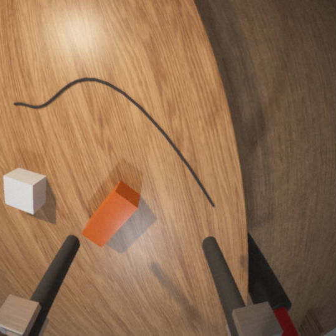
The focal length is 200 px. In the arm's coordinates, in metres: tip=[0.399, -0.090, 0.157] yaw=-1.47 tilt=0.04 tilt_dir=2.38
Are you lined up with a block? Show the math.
Block: pixel (112, 214)
Spot straight below the gripper: (146, 193)
Error right in the picture: about -0.040 m
Error up in the picture: about -0.012 m
Picture right, in the arm's axes = (cos(yaw), sin(yaw)) = (cos(-1.47), sin(-1.47)) = (0.101, -0.995)
Picture up, in the arm's axes = (-sin(yaw), cos(yaw)) = (0.995, 0.101)
Move = error right * picture right + error up * picture up = -0.040 * (0.101, -0.995) + (-0.012) * (0.995, 0.101) = (-0.016, 0.039) m
Target = tip + move = (0.399, -0.090) + (-0.016, 0.039) = (0.383, -0.051) m
Distance to move = sqrt((-0.016)^2 + 0.039^2) = 0.042 m
Lined up (within 0.02 m)? 0.042 >= 0.02, so no
